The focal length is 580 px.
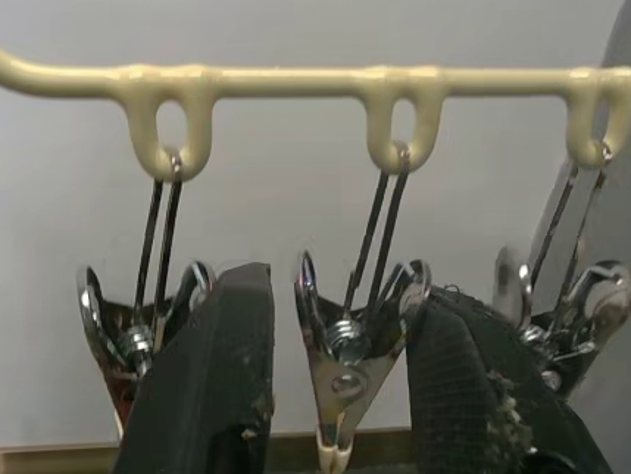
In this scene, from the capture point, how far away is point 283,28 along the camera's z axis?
0.611 meters

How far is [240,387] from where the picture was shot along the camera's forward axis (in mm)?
68

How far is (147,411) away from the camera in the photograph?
65 millimetres

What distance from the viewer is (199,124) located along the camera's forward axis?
5.03 inches

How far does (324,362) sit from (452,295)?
0.034 metres

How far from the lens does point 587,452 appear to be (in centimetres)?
6.5

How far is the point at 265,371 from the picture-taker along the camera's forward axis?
7.4 cm

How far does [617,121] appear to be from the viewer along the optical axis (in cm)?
16.9

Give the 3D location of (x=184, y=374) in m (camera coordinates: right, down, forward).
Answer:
(-0.016, 0.017, 0.069)

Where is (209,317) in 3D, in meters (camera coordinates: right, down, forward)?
(-0.015, 0.011, 0.081)

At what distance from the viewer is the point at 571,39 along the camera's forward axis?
701 mm

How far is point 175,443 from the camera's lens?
0.060 metres

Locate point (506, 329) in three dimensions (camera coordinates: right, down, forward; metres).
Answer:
(0.027, 0.013, 0.083)
